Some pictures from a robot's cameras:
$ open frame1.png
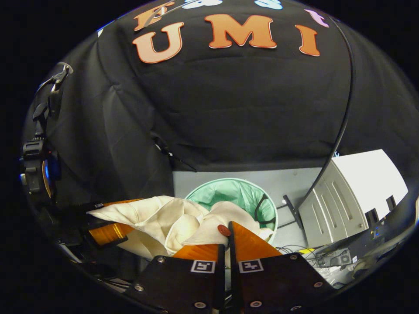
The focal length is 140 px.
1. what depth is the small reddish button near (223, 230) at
0.121 metres
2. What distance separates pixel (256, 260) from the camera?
0.063 metres
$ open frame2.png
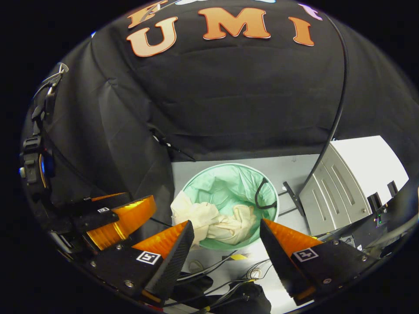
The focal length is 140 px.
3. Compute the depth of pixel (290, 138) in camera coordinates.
0.885 metres
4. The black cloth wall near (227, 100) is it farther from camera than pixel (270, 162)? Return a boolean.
false
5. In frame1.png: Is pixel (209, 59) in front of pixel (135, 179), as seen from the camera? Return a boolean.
true
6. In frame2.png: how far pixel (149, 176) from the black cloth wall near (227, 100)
0.799 metres
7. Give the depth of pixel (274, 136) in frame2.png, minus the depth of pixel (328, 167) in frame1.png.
0.439 metres
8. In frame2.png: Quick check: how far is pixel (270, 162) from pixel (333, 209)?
0.608 metres
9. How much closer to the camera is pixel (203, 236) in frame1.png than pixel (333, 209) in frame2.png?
0.311 metres
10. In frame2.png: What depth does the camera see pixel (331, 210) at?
0.437 metres
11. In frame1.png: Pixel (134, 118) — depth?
0.855 metres
